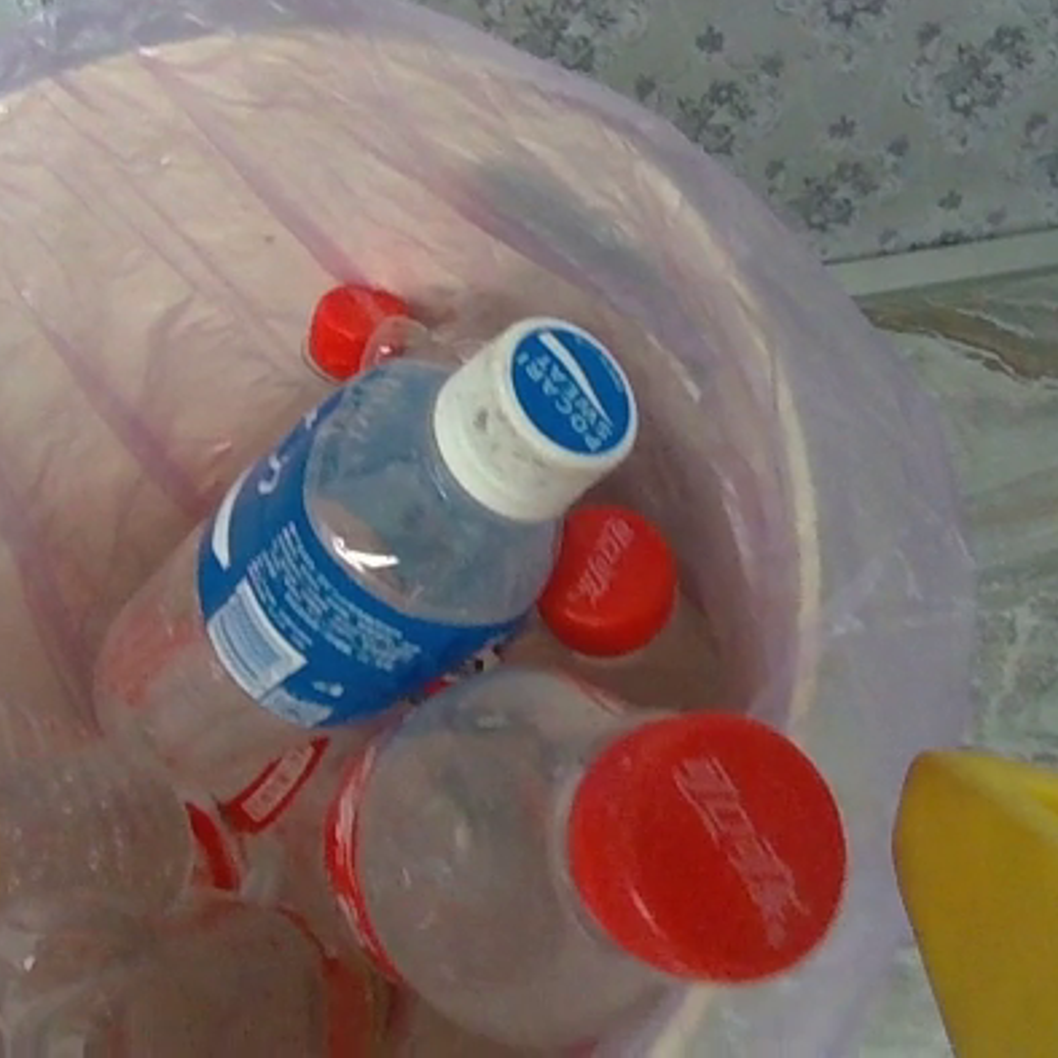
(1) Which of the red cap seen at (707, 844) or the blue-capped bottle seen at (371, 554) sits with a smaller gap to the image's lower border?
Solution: the red cap
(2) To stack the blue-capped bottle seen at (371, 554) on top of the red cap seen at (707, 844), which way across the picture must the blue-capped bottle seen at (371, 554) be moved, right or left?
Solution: right
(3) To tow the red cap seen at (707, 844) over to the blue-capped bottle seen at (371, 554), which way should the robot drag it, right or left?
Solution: left
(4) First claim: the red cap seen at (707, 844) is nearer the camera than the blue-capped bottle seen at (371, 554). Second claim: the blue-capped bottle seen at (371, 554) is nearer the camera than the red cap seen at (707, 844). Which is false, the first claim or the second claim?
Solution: the second claim
